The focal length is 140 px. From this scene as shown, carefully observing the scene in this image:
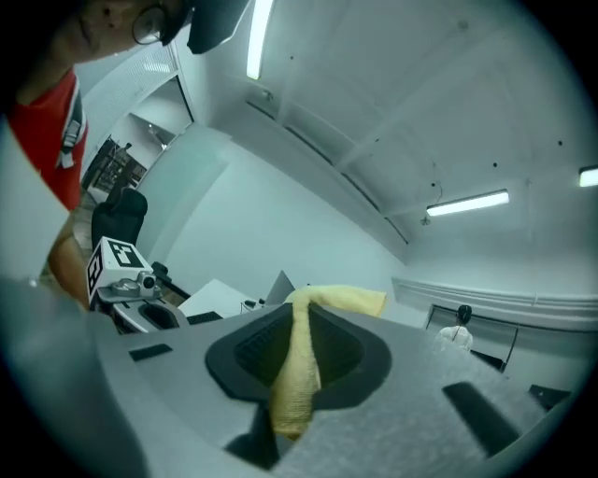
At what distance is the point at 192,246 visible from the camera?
177.8 cm

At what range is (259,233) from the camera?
82.28 inches

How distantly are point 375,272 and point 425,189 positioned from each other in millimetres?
1900

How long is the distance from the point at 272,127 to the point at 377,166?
2278 millimetres

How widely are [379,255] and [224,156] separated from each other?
356.4 centimetres

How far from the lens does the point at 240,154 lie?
213.0 centimetres

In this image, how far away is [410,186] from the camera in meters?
2.205

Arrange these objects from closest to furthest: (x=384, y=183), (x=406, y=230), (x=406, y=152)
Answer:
(x=406, y=152) → (x=384, y=183) → (x=406, y=230)

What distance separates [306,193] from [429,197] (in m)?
2.367

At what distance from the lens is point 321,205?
8.152 ft

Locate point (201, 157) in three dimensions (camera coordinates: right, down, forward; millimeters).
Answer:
(-1454, -1137, 1665)

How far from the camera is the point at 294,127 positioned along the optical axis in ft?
8.469

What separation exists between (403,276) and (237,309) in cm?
367.6

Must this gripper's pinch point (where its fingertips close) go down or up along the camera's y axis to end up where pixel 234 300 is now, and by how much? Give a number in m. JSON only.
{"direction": "down", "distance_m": 0.536}

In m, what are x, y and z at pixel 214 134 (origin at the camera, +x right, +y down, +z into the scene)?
(-1.312, -1.525, 1.687)

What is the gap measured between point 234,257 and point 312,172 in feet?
6.953

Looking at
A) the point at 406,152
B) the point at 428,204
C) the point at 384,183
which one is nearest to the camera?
the point at 406,152

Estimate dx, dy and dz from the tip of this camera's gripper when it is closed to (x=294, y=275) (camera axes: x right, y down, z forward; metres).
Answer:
(-0.083, 0.602, 2.074)

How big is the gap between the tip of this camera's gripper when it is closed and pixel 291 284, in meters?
0.531

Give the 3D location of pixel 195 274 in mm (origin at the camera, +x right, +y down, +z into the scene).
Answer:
(-1530, 590, 1743)

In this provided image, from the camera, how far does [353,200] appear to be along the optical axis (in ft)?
9.540

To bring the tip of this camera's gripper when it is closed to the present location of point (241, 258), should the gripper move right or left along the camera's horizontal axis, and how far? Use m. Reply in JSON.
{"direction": "left", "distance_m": 0.861}

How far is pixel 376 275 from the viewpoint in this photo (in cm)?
270.0

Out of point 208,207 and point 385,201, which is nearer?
point 208,207

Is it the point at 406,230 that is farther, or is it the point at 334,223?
the point at 406,230

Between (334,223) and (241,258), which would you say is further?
(334,223)

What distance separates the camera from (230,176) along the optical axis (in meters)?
2.042
